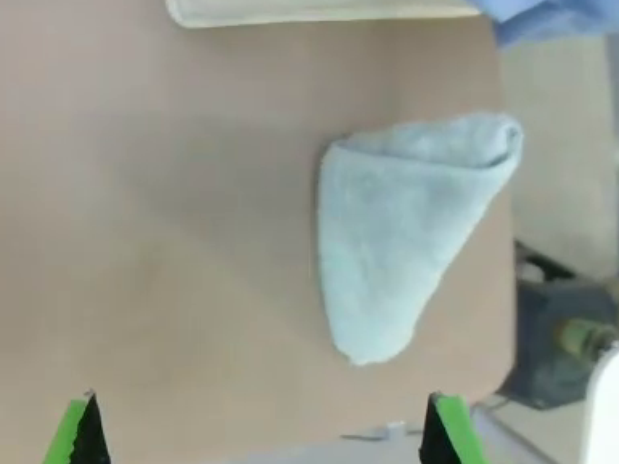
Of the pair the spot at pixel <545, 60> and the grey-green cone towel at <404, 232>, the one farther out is the spot at pixel <545, 60>.
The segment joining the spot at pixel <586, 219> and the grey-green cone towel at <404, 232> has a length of 153.6 cm.
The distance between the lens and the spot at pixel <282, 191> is 46.3 cm.
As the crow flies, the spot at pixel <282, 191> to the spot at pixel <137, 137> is 12.2 cm.
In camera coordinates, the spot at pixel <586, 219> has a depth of 167.4 cm.
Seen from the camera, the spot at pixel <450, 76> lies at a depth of 49.3 cm.
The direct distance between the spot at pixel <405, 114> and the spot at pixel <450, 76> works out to 5.8 cm.
